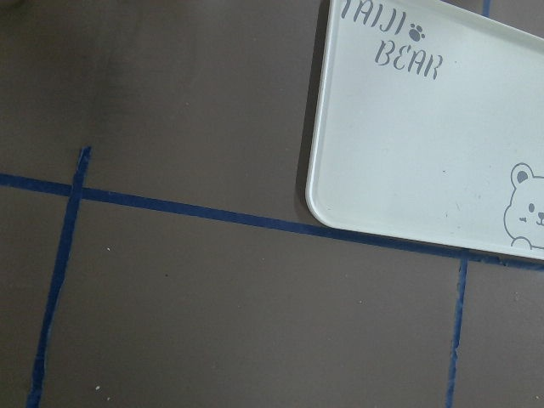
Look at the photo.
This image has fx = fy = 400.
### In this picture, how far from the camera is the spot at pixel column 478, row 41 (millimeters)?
about 450 millimeters

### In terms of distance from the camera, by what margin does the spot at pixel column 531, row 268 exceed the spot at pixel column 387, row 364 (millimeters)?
about 63 millimeters

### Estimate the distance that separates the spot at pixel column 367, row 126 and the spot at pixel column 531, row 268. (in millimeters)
about 266 millimeters

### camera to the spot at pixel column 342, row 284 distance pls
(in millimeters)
about 390 millimeters

